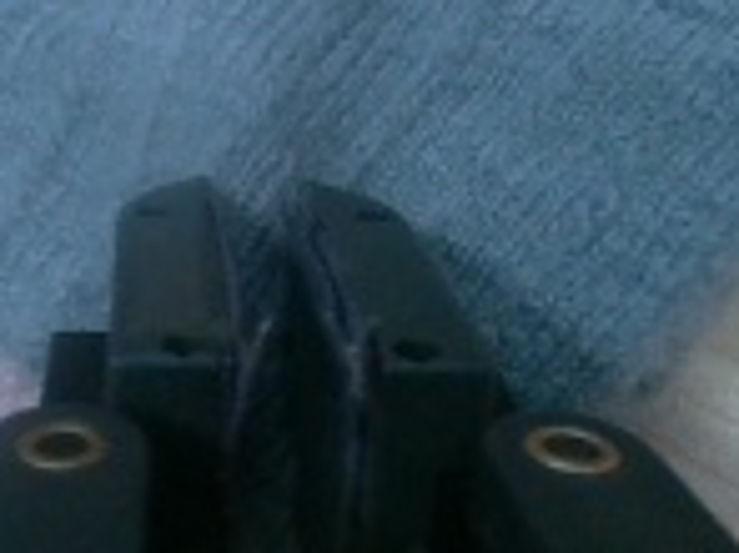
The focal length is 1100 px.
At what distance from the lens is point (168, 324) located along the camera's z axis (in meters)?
0.076

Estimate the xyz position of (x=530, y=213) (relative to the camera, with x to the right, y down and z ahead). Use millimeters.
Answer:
(14, -6, 103)

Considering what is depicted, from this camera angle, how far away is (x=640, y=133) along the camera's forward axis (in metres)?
0.103

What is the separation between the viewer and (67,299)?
0.099 m

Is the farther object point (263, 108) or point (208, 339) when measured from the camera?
point (263, 108)

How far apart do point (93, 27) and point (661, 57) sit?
56 mm

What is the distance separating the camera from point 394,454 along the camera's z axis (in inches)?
3.06

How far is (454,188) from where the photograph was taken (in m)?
0.104

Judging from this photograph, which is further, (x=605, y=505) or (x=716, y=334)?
(x=716, y=334)

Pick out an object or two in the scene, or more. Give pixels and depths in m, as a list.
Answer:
- top knit glove (389, 57): 0.111 m

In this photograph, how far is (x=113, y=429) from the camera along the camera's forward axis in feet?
0.223

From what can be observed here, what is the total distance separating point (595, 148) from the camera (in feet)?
0.340

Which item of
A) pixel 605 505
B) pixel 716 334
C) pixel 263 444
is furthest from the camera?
pixel 716 334

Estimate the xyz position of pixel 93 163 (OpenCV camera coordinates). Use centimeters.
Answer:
(-2.8, -1.1, 10.6)

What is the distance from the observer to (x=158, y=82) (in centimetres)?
11.0

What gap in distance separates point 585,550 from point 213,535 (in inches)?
1.00
